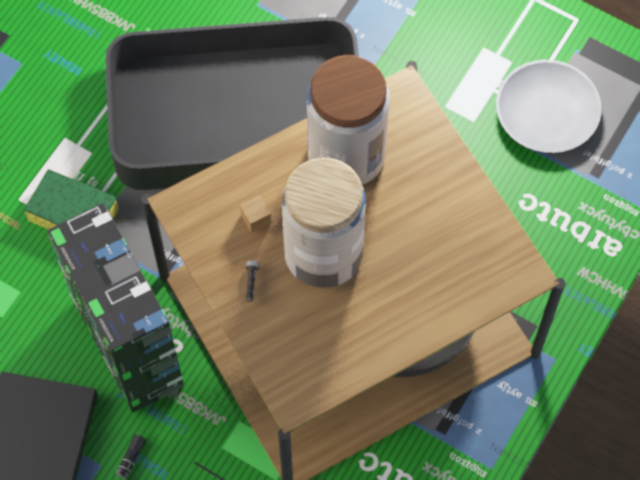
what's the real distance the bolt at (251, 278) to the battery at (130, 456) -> 0.3 meters.
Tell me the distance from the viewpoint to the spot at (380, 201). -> 1.8 meters.
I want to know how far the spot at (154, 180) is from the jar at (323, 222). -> 0.4 meters.
